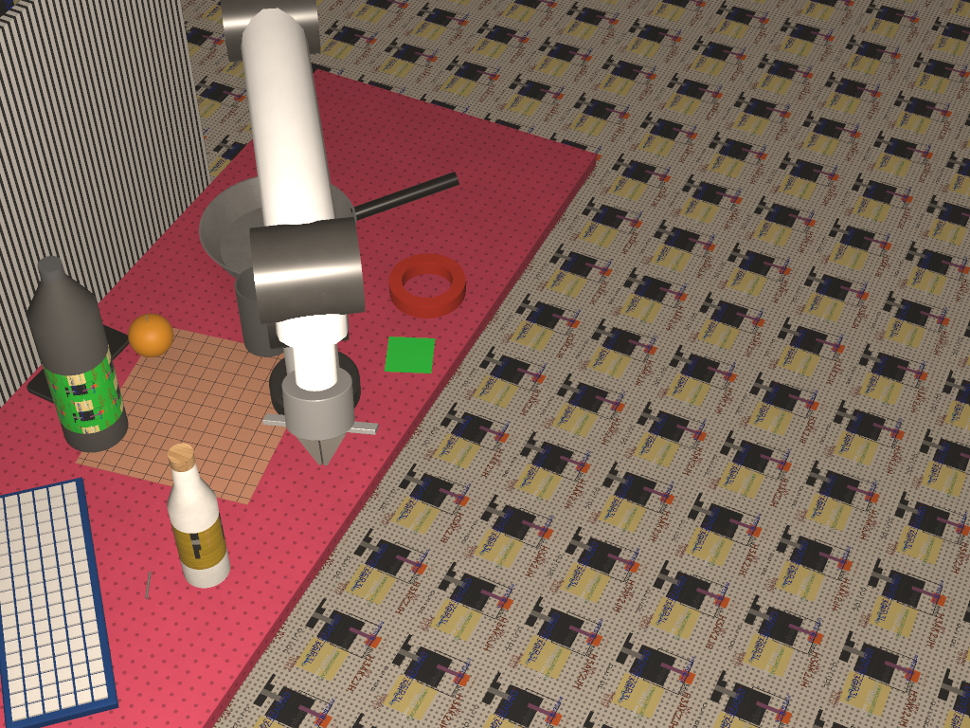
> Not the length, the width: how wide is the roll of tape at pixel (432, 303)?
~11 cm
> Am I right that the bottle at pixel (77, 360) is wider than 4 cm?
yes
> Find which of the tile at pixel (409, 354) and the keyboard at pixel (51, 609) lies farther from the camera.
the tile
